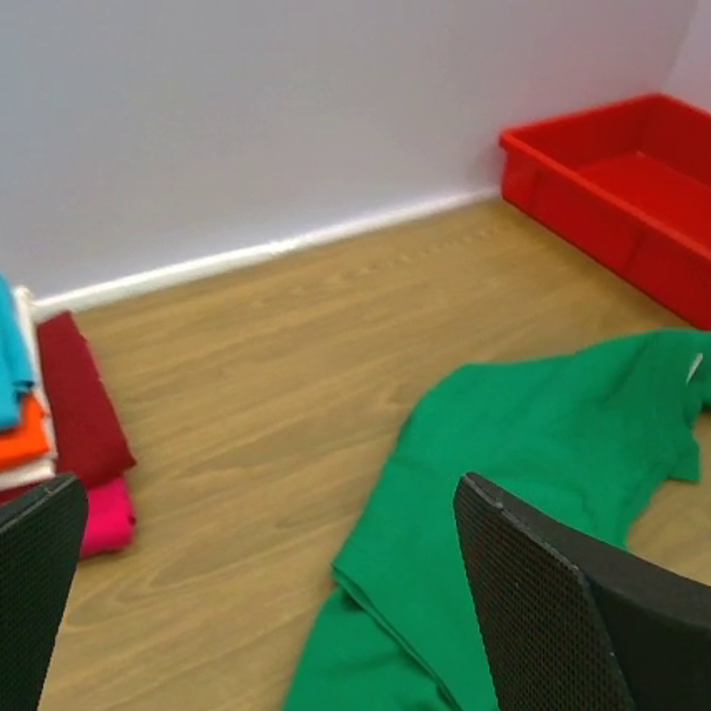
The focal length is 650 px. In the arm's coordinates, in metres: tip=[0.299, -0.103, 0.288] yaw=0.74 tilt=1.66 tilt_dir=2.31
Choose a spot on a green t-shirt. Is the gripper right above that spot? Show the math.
Green t-shirt: at (583, 432)
Where the gripper would land: below the picture
Error right in the picture ≈ 0.238 m
Error up in the picture ≈ 0.255 m
Picture right, in the arm's axes = (cos(yaw), sin(yaw)) = (cos(0.74), sin(0.74)) = (0.738, 0.674)
Picture up, in the arm's axes = (-sin(yaw), cos(yaw)) = (-0.674, 0.738)
Move = error right × picture right + error up × picture up = 0.238 × (0.738, 0.674) + 0.255 × (-0.674, 0.738) = (0.004, 0.349) m
Goal = tip + move = (0.299, -0.103) + (0.004, 0.349) = (0.303, 0.246) m
Length of the move = √(0.004² + 0.349²) = 0.349 m
Lined up (within 0.02 m)? 0.349 ≥ 0.02, so no
